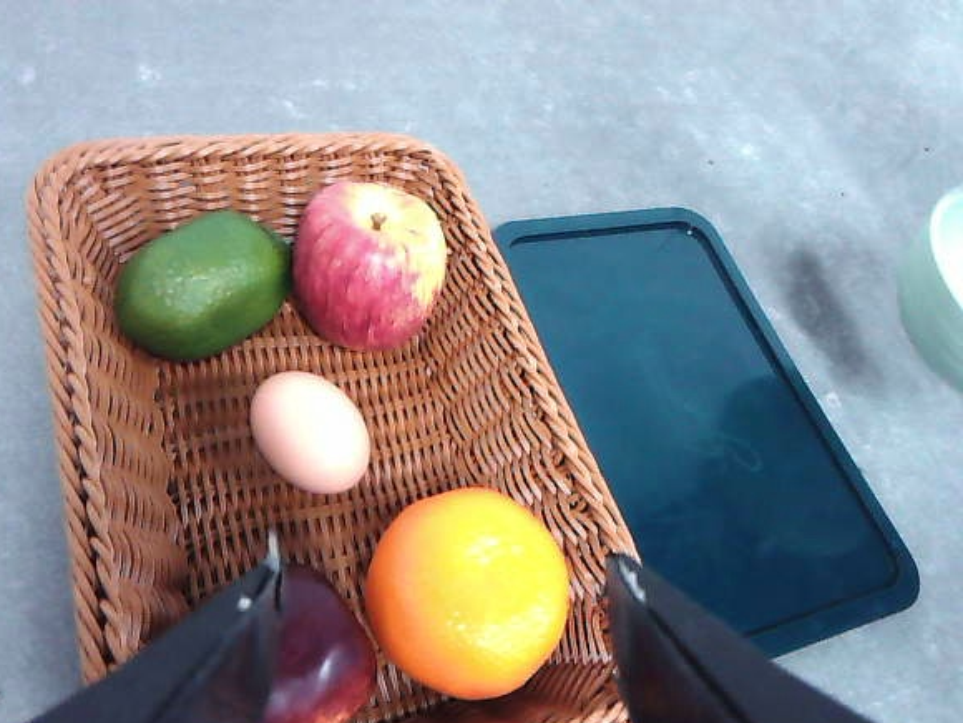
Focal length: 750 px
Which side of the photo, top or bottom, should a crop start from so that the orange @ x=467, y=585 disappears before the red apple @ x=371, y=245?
bottom
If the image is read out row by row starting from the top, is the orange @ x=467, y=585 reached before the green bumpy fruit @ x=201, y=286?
no
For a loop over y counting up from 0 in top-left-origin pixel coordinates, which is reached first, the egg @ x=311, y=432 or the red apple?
the red apple
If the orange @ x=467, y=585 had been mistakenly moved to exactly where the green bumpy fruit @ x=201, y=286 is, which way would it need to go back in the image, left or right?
right
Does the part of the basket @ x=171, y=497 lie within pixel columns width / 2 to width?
no
